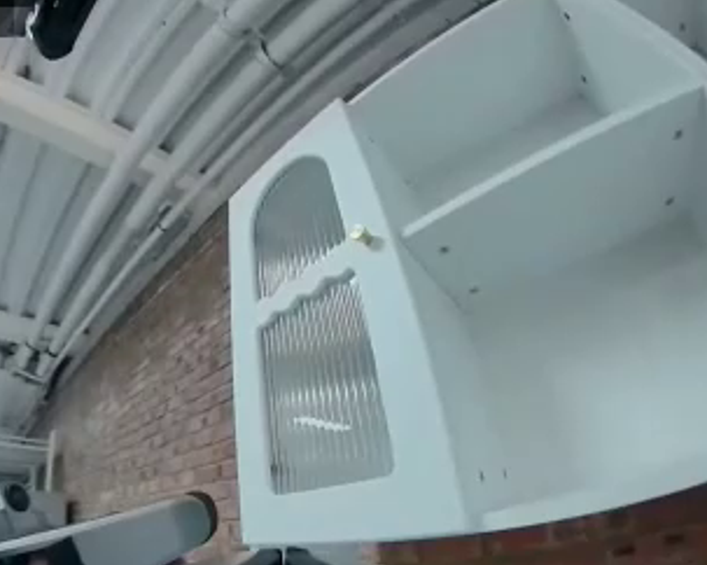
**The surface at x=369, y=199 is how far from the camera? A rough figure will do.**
About 46 centimetres

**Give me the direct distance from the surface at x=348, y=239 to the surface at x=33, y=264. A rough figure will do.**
About 247 centimetres

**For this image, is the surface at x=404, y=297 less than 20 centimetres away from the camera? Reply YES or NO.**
NO

